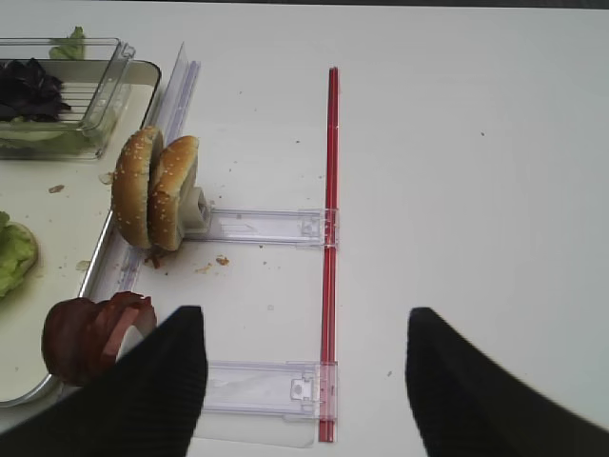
| the tray at pixel 67,219 side relative to gripper (left/right) | Left |
